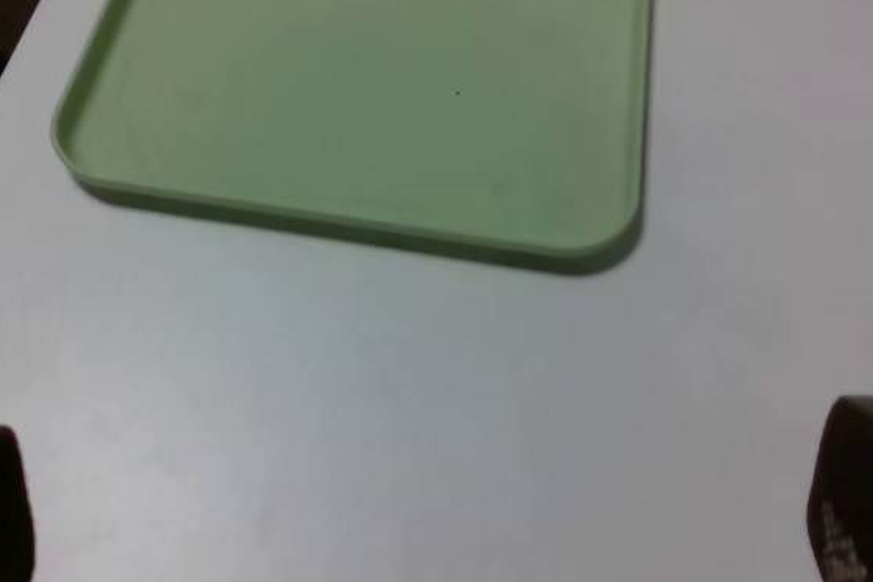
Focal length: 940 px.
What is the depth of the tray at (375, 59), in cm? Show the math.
Actual size ~ 24.1 cm
Edges: (88, 48), (647, 74)
Apparent size = sqrt((647 - 88)**2 + (74 - 48)**2) = 560 px
Distance from the camera = focal length * actual size / apparent size = 940 * 24.1 / 560 = 40.5 cm
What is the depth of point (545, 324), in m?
0.353
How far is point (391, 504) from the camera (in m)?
0.321
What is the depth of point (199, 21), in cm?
42.9
